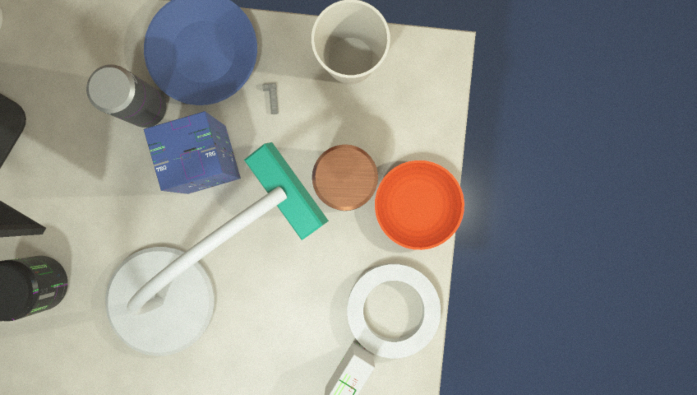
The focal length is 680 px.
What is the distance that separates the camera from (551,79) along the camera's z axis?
5.799 ft

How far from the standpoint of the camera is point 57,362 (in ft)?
2.820

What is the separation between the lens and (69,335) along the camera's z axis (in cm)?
86.0

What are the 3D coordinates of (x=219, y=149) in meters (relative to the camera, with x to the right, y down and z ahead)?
(-0.145, -0.054, 0.761)

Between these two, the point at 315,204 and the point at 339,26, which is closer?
the point at 315,204

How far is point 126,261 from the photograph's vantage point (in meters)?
0.846

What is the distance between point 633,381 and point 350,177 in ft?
4.366

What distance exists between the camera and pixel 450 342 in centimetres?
175.2

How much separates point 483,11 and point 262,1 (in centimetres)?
57.9

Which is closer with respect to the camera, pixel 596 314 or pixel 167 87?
pixel 167 87

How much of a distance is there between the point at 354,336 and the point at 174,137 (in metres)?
0.323

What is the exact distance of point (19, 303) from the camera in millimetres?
754

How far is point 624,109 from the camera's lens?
176.5cm

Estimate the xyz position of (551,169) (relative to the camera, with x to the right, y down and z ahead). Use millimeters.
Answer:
(527, -72, 1762)

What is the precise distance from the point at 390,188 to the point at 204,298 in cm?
27.0

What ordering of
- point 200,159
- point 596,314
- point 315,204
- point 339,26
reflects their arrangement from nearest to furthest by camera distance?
point 315,204, point 200,159, point 339,26, point 596,314

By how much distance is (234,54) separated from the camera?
2.835 feet

